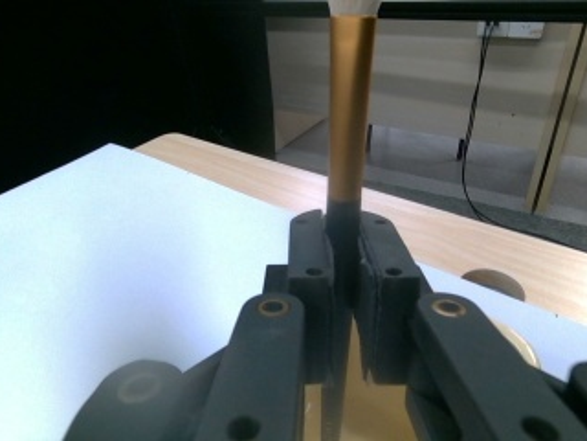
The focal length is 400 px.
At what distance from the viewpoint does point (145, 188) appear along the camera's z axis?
18.70 inches

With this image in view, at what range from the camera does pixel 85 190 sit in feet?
1.60

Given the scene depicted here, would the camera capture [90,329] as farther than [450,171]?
No

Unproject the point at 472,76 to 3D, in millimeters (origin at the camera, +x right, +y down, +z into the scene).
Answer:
(560, -451, 1224)

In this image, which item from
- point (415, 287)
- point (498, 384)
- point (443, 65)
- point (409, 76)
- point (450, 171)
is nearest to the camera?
point (498, 384)

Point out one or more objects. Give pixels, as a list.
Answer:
- upright brush (349, 111)

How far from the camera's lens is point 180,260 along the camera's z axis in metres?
0.36

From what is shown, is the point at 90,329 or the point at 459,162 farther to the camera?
the point at 459,162

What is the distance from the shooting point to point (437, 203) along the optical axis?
4.909 ft

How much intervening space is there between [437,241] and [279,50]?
145.1cm

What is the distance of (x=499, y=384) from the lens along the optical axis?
5.0cm

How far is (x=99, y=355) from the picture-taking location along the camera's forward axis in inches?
11.20

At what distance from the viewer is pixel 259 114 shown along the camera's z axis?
139.5 cm

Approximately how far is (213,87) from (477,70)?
82.4 cm

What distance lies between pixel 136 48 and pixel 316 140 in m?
1.14

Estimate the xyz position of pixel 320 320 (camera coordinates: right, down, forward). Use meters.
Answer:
(0.005, 0.019, 0.076)

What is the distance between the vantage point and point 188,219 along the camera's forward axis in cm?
41.0

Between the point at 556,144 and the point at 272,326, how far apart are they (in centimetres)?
142.2
